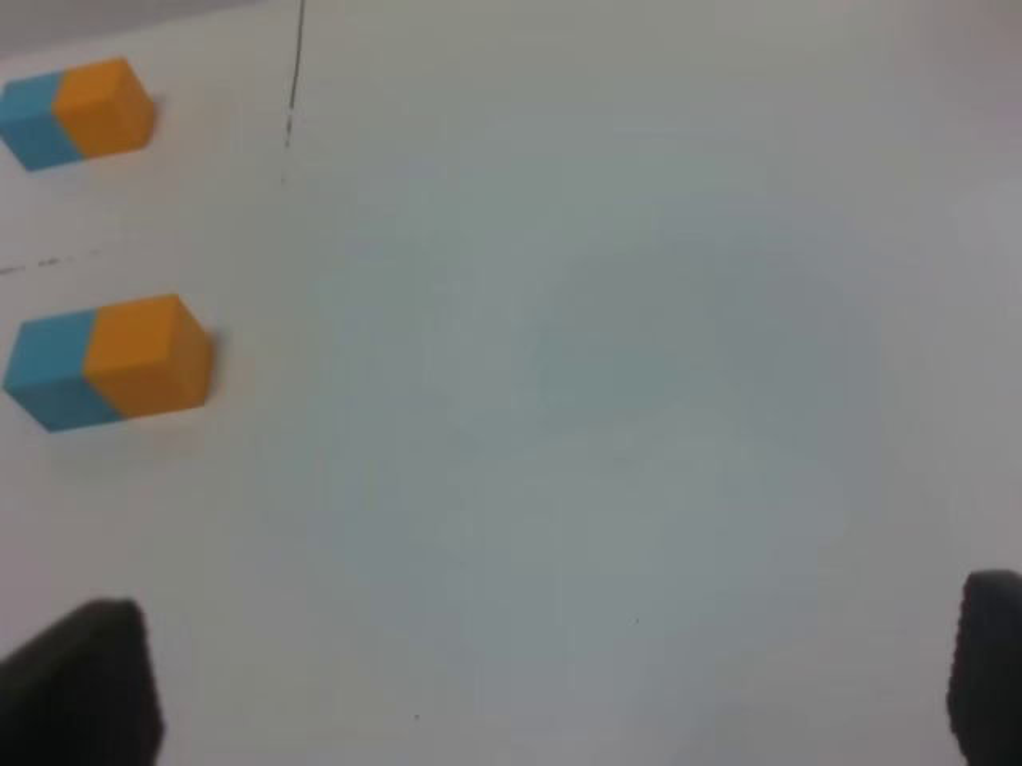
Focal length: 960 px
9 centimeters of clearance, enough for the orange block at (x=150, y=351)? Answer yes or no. Yes.
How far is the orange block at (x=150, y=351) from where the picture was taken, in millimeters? 378 millimeters.
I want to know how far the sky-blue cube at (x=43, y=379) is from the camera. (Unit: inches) 14.9 inches.
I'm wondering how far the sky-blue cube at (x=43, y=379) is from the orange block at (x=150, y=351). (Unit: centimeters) 4.3 centimeters.
